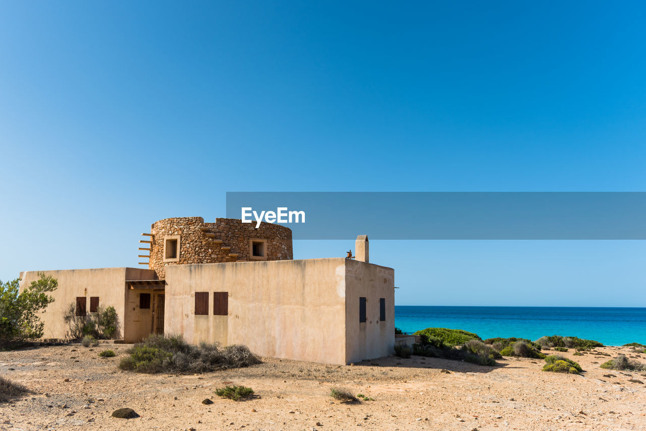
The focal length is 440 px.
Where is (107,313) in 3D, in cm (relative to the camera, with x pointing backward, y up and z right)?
(-1955, -435, -955)

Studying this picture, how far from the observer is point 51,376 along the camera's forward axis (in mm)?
11289

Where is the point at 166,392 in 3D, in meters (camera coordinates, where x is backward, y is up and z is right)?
(-9.61, -3.86, -3.41)

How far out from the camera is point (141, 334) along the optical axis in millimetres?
19750

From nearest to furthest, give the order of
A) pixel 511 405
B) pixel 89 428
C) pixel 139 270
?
pixel 89 428 < pixel 511 405 < pixel 139 270

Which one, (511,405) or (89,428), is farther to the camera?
(511,405)

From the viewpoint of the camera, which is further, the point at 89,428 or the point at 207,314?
the point at 207,314

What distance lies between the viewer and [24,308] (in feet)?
62.7

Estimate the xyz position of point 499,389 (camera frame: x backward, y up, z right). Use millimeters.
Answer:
(-10742, -4251, 4300)

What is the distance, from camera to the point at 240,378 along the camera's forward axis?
11172 mm

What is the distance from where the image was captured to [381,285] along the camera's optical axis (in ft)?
52.9

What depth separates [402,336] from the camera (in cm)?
1892

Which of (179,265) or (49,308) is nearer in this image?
(179,265)

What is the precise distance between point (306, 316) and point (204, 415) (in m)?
6.33

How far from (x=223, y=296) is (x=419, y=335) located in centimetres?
967

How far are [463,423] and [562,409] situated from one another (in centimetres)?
283

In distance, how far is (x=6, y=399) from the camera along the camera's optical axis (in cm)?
845

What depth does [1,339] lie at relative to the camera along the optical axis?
17.6 meters

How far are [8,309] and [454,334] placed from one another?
21954 millimetres

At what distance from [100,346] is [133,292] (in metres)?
2.70

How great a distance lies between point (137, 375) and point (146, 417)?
14.0 feet

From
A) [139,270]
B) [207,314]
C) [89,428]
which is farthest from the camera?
[139,270]

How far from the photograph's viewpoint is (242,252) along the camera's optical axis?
829 inches
